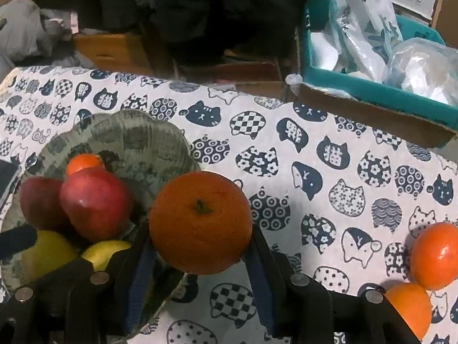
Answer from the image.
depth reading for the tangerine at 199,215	0.092 m
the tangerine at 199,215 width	0.041 m
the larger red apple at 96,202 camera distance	0.203 m
